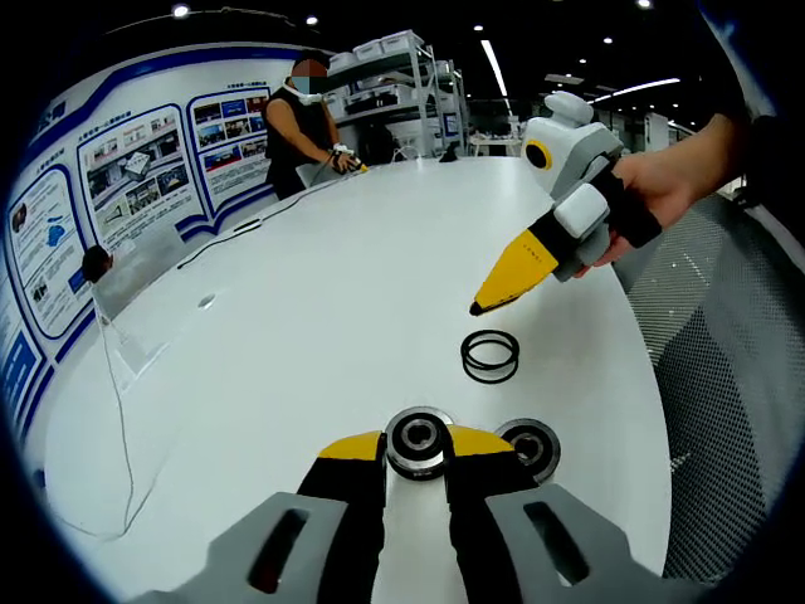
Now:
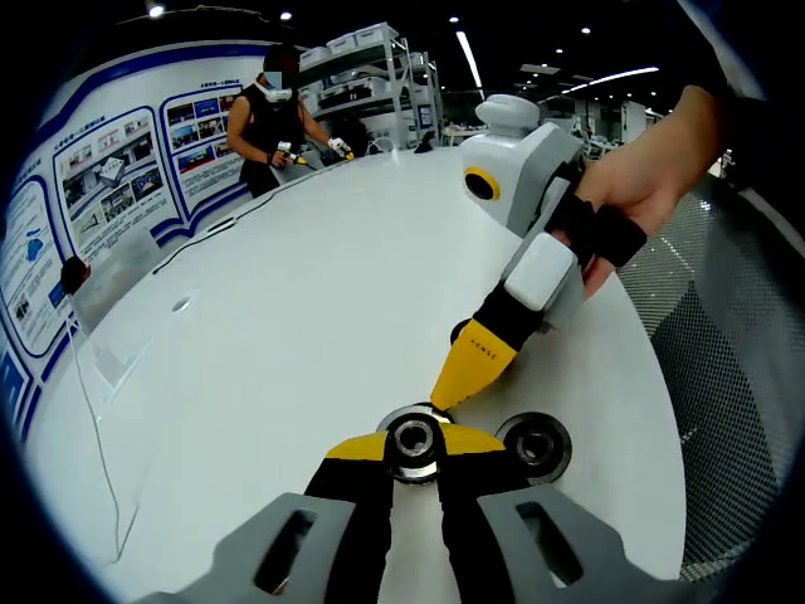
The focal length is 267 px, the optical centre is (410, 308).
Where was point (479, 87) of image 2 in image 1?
[505, 96]
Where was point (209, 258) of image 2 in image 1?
[235, 257]
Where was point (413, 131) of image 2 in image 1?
[438, 138]
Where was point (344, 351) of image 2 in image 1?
[361, 352]
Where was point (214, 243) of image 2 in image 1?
[240, 242]
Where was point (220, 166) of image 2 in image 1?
[246, 166]
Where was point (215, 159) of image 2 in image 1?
[242, 159]
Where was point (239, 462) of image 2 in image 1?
[256, 447]
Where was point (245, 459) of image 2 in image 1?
[262, 445]
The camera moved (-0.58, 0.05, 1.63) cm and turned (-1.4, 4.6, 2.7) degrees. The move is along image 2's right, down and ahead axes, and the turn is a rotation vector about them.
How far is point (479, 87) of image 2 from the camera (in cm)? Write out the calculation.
Same point in image 1: (505, 96)
Lens distortion: too large to triangulate
Depth ≈ 430.1 cm
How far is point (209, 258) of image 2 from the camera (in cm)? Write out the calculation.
Same point in image 1: (235, 257)
Lens distortion: too large to triangulate
Depth ≈ 46.3 cm
